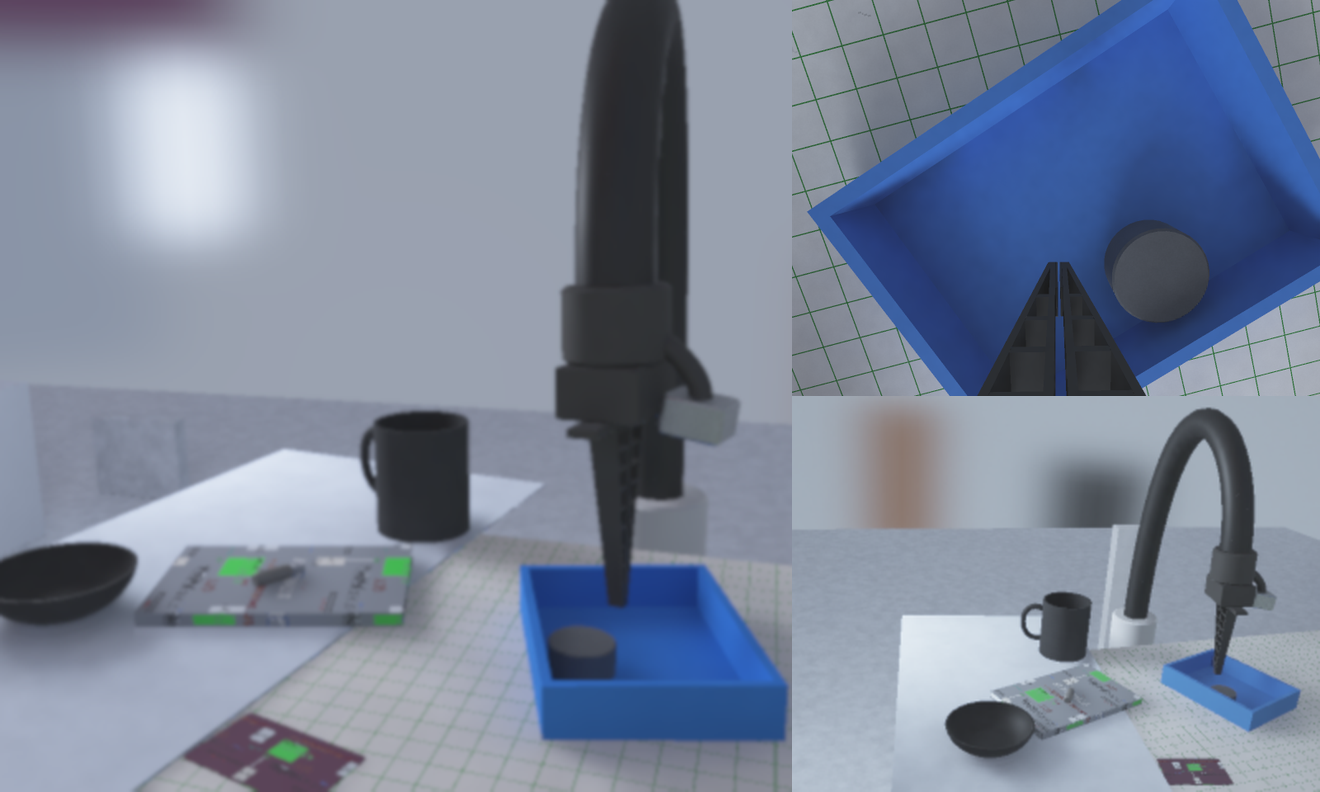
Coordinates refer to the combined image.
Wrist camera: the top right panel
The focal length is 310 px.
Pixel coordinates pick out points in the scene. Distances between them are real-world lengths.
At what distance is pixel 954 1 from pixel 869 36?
0.134 feet

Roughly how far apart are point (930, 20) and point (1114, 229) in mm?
126

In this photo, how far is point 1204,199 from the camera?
147mm

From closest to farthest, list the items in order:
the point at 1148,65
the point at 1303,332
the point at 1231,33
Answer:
the point at 1231,33 → the point at 1148,65 → the point at 1303,332

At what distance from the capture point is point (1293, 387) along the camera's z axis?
0.538 ft

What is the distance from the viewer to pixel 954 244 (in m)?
0.146

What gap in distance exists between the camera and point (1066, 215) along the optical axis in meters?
0.146

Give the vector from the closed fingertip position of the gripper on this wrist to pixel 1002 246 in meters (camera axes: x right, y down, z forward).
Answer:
(-0.027, -0.006, 0.027)

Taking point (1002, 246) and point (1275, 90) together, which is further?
point (1002, 246)

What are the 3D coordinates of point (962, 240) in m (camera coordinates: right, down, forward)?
(-0.044, 0.020, 0.146)

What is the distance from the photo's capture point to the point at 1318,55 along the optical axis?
14.3cm

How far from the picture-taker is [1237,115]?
0.134 metres

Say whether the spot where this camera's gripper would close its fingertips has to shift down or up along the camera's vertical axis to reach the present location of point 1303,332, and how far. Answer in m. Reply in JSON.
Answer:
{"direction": "down", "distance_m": 0.040}

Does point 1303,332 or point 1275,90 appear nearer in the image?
point 1275,90

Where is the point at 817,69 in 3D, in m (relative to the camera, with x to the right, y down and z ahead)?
(-0.106, -0.057, 0.138)

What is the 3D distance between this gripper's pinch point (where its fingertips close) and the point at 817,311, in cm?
12.5

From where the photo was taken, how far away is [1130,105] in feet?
0.460

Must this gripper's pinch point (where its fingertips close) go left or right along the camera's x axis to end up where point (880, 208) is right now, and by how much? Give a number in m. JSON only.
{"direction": "left", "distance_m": 0.082}

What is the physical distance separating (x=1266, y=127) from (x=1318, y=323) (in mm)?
113

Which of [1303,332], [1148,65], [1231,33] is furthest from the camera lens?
[1303,332]

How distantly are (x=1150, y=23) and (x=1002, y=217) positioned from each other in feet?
0.358

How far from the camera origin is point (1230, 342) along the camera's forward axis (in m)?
0.160

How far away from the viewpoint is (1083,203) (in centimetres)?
14.5

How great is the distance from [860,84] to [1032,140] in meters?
0.081

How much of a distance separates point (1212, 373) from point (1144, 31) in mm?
173

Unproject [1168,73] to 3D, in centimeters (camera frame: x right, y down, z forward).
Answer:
(5.1, -5.6, 13.9)
